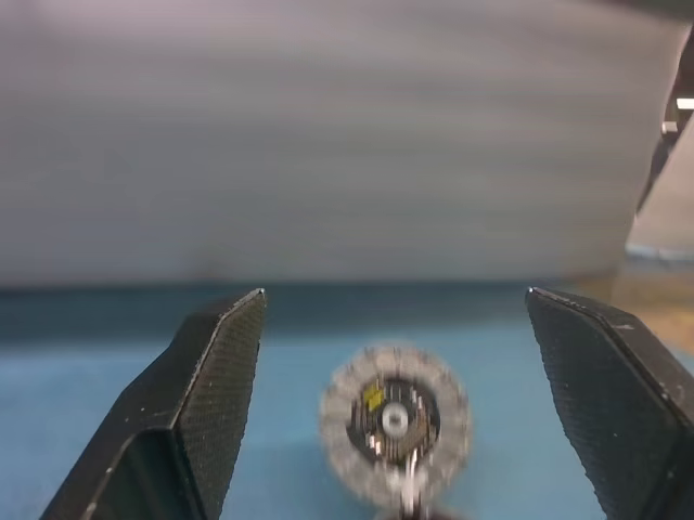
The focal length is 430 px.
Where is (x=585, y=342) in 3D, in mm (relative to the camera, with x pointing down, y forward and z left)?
(15, 78, -44)

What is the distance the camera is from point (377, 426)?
249mm

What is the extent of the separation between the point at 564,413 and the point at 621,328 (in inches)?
1.03

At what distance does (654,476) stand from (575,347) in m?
0.025

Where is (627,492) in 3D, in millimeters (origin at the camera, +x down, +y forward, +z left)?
(37, 67, -45)

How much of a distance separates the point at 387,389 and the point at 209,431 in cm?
20.1

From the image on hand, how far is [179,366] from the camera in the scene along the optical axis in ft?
0.220

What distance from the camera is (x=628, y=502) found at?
6.7 centimetres

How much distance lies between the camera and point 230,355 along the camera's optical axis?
80mm

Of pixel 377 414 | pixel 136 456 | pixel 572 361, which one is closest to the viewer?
pixel 136 456

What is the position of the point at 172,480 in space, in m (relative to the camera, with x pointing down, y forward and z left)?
(0.033, 0.063, 0.026)

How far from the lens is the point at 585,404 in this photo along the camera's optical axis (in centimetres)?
7.9

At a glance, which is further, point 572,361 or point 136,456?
point 572,361

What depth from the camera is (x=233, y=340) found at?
0.082 meters

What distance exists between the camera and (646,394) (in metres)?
0.062

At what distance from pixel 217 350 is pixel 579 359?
6.7 centimetres

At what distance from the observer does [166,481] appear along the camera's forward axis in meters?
0.063

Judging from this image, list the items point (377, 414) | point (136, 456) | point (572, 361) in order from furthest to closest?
1. point (377, 414)
2. point (572, 361)
3. point (136, 456)

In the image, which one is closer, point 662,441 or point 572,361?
point 662,441

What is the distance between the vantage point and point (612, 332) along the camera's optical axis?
7.2 centimetres

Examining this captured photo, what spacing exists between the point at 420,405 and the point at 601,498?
0.184m

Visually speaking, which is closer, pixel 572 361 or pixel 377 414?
pixel 572 361
